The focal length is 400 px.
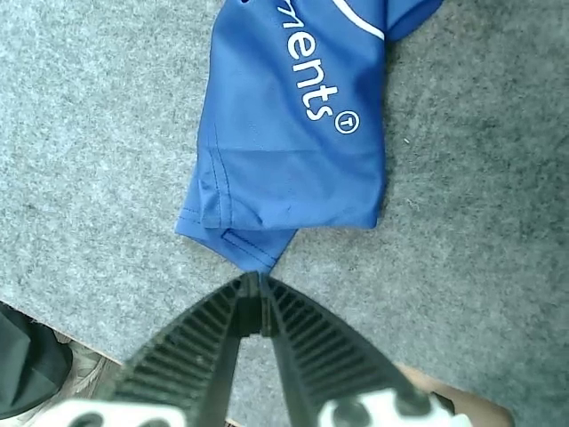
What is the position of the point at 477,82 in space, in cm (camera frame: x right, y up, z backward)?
(11.1, 7.5, -22.9)

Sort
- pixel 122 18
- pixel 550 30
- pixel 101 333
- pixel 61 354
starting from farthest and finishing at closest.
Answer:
1. pixel 61 354
2. pixel 101 333
3. pixel 122 18
4. pixel 550 30

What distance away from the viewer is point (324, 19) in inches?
7.98

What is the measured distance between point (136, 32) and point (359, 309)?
229mm

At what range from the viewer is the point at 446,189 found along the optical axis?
0.780ft

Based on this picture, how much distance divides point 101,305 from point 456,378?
24.2cm

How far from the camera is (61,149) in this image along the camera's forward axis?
28.1 cm

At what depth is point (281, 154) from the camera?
9.07 inches

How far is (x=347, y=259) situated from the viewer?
0.253 m

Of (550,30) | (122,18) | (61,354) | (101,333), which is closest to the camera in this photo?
(550,30)

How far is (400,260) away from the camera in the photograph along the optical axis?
9.71 inches

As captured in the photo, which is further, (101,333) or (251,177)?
(101,333)

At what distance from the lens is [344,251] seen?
0.253 meters

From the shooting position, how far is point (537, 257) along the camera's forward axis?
233 millimetres

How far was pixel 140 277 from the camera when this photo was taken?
281mm

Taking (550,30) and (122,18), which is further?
(122,18)

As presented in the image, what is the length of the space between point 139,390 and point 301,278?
7.18 inches

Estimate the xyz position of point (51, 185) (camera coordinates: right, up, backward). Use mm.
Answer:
(-164, 21, -285)

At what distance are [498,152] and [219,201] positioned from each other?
164 millimetres

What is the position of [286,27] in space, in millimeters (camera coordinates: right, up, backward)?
(2, 91, -194)

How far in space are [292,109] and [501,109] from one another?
0.119 meters

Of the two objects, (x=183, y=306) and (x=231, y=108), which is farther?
(x=183, y=306)

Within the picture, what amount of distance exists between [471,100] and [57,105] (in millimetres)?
268
